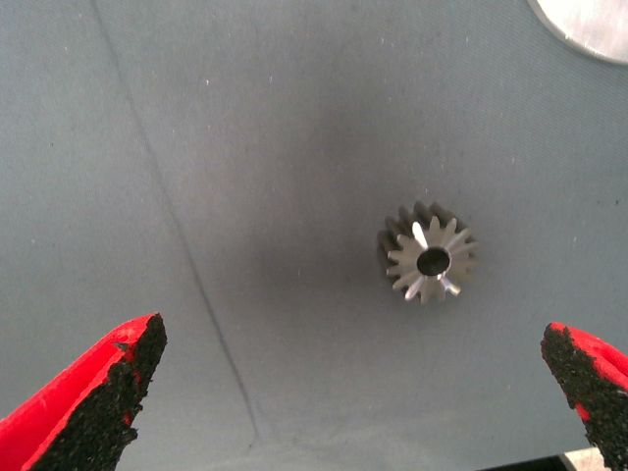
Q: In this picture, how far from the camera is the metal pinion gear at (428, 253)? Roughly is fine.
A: 18 cm.
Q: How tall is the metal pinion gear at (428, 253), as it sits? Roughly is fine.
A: 3 cm.
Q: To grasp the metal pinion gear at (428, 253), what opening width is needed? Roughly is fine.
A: 4 cm.
